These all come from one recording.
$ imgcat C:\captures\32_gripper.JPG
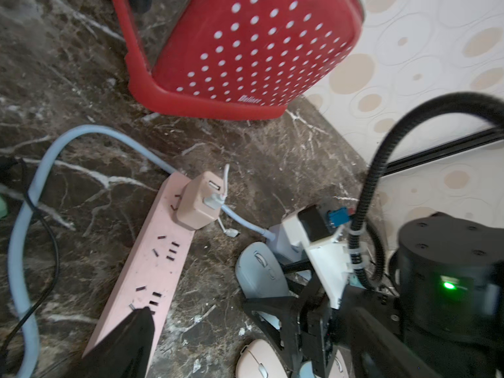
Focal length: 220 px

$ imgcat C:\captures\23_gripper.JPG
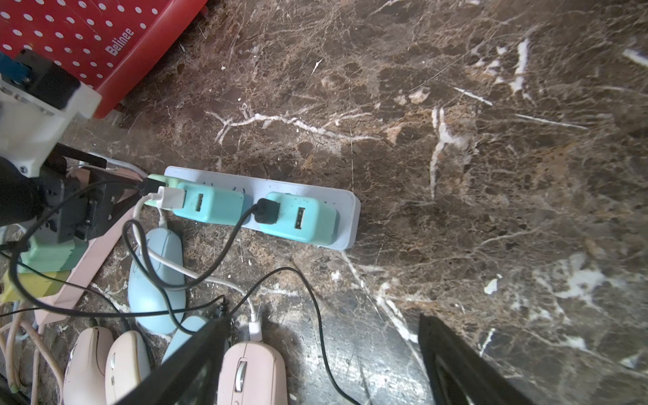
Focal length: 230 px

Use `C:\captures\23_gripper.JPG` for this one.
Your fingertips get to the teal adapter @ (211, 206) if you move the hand eight centimetres left, one centimetre up and eight centimetres forward.
